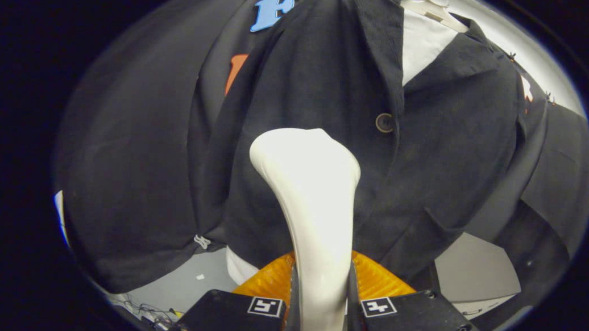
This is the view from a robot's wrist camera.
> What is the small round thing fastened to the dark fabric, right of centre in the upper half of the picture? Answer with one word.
Button
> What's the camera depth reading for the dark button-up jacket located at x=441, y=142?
About 13.6 centimetres.
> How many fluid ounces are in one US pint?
There are 16 US fluid ounces in one US pint.
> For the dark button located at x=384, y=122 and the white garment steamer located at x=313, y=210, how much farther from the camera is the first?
That's about 3.1 centimetres.
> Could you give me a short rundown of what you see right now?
A dark jacket is hanging up in front of me, with something white showing at its neckline. My gripper is holding a smooth white object up in front of the jacket. A few colourful letter shapes are visible near the top, and there is a pale surface with some clutter below.
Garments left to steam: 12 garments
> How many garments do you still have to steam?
I still have 12 garments left to steam.
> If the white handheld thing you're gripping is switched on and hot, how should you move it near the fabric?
Slowly, without pressing hard.
